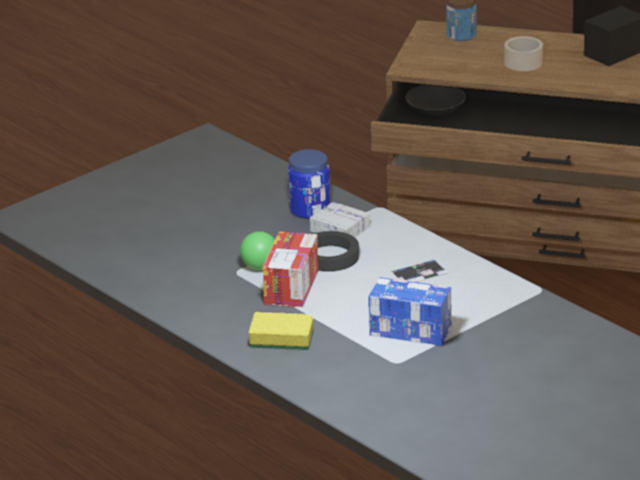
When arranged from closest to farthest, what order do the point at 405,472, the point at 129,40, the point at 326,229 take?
1. the point at 405,472
2. the point at 326,229
3. the point at 129,40

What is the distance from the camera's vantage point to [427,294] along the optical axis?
4.365 m

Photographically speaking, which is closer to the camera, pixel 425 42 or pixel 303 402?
pixel 303 402

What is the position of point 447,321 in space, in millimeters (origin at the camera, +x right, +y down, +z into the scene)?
(213, 136, 4389)

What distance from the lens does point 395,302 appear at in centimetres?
435.7

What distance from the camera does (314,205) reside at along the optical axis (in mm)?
4750

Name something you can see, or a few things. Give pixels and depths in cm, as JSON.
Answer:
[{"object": "sponge", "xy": [281, 331], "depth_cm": 437.0}, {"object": "box", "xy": [410, 311], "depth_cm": 435.6}]

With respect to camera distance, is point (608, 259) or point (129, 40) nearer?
point (608, 259)

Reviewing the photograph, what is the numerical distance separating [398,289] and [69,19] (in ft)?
11.529

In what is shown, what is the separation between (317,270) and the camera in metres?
4.588

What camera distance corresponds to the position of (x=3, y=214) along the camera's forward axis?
189.73 inches

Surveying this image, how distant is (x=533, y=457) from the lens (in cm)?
407.8

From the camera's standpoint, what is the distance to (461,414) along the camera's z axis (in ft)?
13.748

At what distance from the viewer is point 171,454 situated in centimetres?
570.4

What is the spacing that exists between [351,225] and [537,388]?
586 millimetres

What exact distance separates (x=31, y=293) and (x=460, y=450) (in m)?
2.414

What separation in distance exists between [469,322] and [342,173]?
2.410 meters

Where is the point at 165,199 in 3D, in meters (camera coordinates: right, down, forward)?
(-0.285, -0.075, 4.851)
